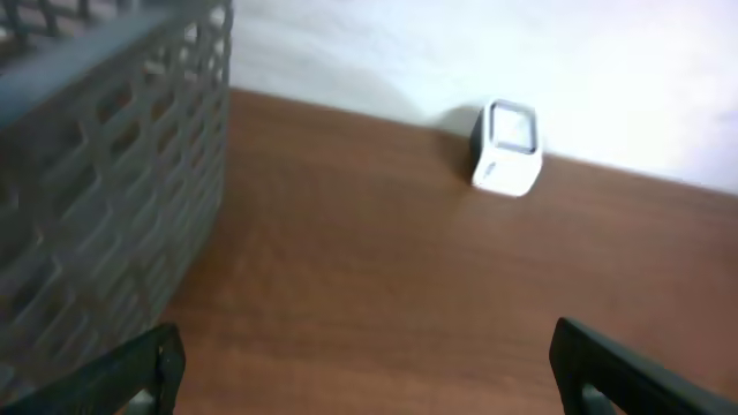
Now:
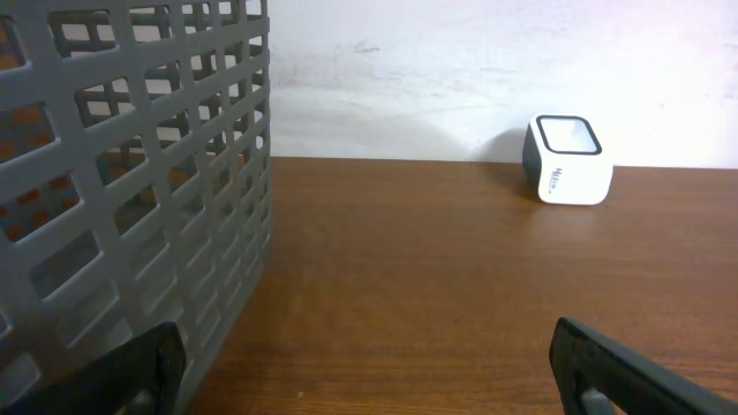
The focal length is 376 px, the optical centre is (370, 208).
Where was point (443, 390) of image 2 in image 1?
[348, 356]
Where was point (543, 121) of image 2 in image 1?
[496, 109]
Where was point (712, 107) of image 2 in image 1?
[641, 120]
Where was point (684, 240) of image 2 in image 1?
[574, 242]
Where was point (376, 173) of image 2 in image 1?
[331, 126]
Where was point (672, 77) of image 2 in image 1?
[618, 87]
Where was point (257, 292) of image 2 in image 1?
[203, 248]
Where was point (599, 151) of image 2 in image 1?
[534, 150]
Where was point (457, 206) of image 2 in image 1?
[398, 179]
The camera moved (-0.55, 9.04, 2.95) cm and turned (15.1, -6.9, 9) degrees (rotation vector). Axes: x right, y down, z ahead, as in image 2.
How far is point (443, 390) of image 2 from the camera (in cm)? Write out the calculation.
In image 1: (348, 356)
Lens distortion: small
With the camera's turn undone = (348, 356) rotated by (-15.1, 6.9, -9) degrees = (430, 486)
Parallax in y = 486 - 390 = 96 px
Pixels from centre = 486 - 208 = 278 px
Depth = (focal length * move down - pixels from centre * move ahead) / parallax = (376 * 9.04 - 278 * 2.95) / 96 = (3399.04 - 820.1) / 96 = 2578.94 / 96 = 26.9 cm
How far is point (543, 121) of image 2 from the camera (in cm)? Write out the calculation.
In image 1: (496, 109)
Lens distortion: small
With the camera's turn undone = (496, 109) rotated by (-15.1, 6.9, -9) degrees = (533, 186)
Parallax in y = 186 - 121 = 65 px
Pixels from centre = 186 - 208 = -22 px
Depth = (focal length * move down - pixels from centre * move ahead) / parallax = (376 * 9.04 - (-22) * 2.95) / 65 = (3399.04 - (-64.9)) / 65 = 3463.94 / 65 = 53.3 cm
